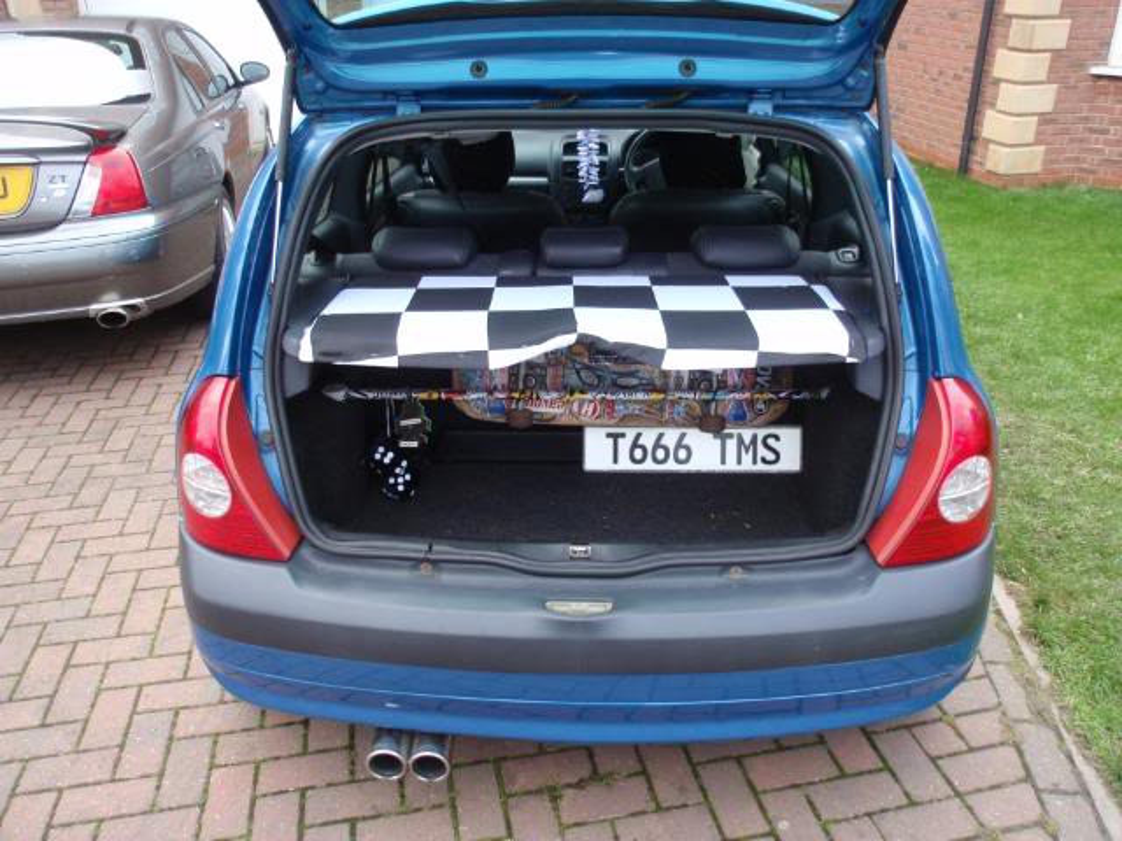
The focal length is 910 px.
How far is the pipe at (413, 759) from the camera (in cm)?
180.5
